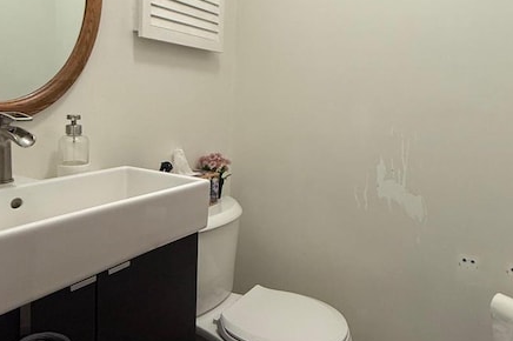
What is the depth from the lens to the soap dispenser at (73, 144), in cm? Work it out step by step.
Edge pixels: (73, 114), (73, 173)
Physical size across the line of sight: about 16.5 cm
Apparent size = 173 - 114 = 59 px
Focal length: about 400 px
Depth = focal length * physical size / apparent size = 400 * 16.5 / 59 = 111.9 cm
